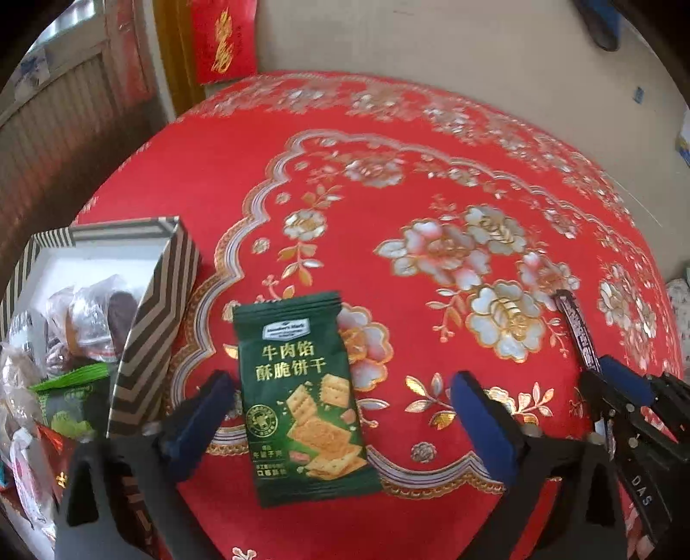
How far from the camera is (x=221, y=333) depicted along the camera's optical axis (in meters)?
0.12

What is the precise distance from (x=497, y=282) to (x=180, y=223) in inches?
7.34

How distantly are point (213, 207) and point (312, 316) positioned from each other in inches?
4.70

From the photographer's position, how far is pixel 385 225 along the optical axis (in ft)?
0.54

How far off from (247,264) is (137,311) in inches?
2.79

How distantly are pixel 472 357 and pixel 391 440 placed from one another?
0.196 ft

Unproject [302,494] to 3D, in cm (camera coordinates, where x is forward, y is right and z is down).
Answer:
(8.4, -1.5, 7.9)

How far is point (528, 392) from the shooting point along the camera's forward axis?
0.11 metres

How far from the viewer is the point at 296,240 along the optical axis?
15.4 cm

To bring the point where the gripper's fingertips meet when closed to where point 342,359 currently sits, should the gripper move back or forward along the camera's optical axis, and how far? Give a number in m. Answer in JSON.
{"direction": "back", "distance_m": 0.021}

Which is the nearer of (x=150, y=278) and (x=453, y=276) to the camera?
(x=150, y=278)

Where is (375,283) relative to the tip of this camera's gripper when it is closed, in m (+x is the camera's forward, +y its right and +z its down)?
(0.012, 0.019, -0.042)

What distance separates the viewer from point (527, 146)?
0.28 meters

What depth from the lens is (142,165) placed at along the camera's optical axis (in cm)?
20.6

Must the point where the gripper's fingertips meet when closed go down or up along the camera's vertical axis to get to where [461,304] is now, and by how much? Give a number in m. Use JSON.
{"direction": "up", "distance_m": 0.031}

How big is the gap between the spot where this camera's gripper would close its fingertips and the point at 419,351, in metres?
0.04

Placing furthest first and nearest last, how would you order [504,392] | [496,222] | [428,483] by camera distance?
[496,222]
[504,392]
[428,483]

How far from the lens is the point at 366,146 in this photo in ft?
0.70

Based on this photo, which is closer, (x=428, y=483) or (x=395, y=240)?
(x=428, y=483)

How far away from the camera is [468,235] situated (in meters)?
0.17

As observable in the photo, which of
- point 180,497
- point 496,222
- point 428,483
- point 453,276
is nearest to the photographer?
point 180,497

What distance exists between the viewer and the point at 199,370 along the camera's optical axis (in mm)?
113

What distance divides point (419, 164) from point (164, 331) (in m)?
0.23

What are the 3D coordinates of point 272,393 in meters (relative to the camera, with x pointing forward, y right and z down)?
(0.101, -0.028, 0.039)

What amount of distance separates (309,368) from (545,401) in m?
0.14

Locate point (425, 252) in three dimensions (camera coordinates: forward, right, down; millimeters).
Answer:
(155, 52, -28)
